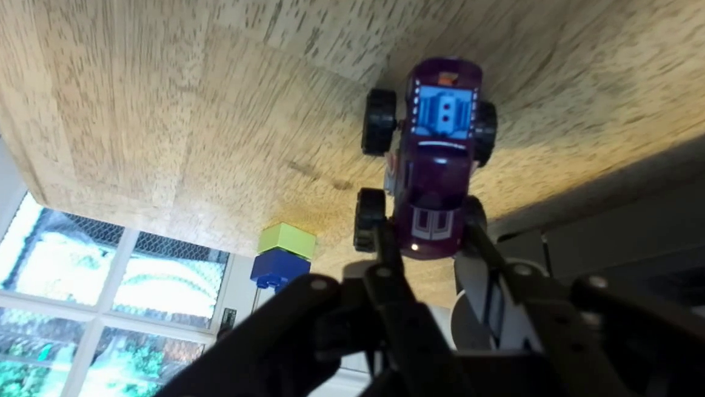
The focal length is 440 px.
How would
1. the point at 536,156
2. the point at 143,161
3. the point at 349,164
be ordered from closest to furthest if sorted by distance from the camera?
the point at 536,156
the point at 349,164
the point at 143,161

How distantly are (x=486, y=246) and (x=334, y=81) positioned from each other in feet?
0.30

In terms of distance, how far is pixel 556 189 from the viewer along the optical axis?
0.24 metres

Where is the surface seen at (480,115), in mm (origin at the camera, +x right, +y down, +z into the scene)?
(43, -28, 151)

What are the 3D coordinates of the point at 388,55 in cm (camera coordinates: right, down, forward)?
(1.4, -5.5, 17.0)

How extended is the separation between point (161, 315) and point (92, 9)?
2.07 meters

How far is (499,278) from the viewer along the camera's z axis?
5.11 inches

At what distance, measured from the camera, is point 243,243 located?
0.40m

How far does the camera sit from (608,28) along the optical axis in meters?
0.15

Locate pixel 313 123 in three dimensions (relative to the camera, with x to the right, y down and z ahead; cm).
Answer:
(-1.9, -3.6, 21.6)

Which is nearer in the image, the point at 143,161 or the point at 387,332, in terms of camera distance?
the point at 387,332

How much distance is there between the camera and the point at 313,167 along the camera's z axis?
0.26 m

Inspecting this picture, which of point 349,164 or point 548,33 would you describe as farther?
point 349,164

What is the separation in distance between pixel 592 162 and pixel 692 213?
1.96 inches

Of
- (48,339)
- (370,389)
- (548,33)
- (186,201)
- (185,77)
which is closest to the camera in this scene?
(370,389)

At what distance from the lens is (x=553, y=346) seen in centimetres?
8.9

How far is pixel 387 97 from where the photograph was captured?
0.17 m

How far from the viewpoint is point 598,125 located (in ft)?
0.63

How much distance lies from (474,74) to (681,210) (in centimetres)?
10.9

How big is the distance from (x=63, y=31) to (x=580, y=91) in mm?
206

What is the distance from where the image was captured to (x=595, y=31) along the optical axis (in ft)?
0.49

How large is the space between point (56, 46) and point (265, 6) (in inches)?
3.87

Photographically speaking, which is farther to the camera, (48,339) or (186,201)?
(48,339)
